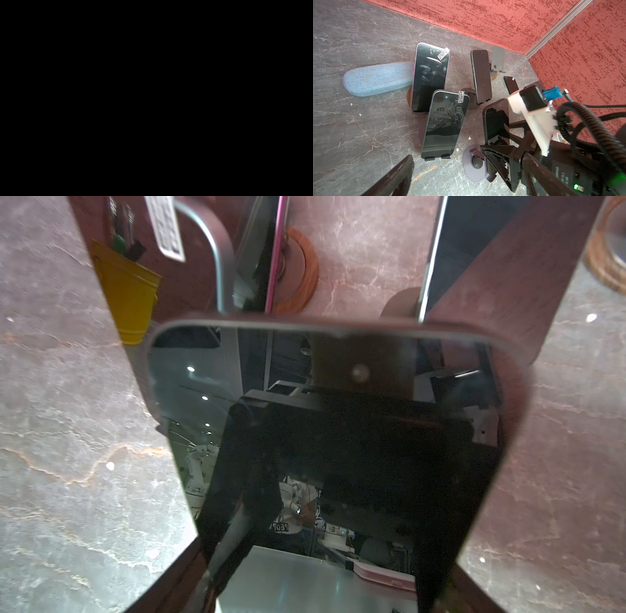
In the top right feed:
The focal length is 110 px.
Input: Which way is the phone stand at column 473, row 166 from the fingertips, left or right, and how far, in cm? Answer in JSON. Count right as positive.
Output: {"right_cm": 1.5}
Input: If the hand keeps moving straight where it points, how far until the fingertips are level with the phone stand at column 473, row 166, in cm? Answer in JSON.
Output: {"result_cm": 12.4}
